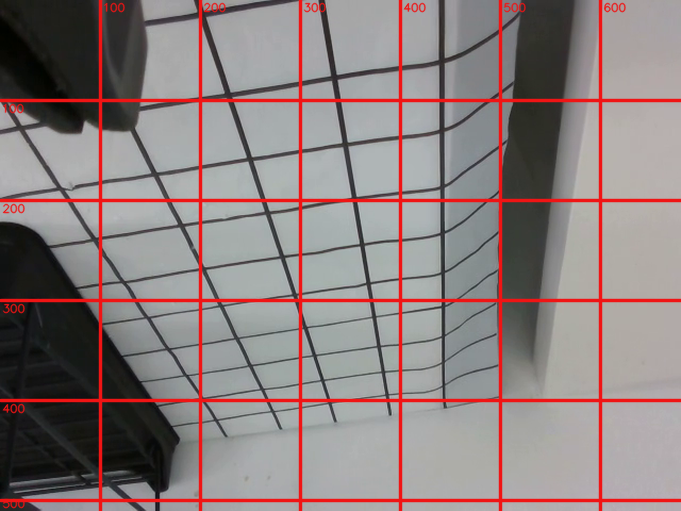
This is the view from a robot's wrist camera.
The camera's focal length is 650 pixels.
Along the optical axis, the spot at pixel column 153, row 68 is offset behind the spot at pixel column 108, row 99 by 27 cm.
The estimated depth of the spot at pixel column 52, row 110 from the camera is 10 cm.
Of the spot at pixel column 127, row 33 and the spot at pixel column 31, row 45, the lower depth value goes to the spot at pixel column 31, row 45.
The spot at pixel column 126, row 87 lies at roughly 11 cm from the camera.
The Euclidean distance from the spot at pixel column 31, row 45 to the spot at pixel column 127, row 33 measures 2 cm.
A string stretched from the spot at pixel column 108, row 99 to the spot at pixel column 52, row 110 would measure 1 cm.
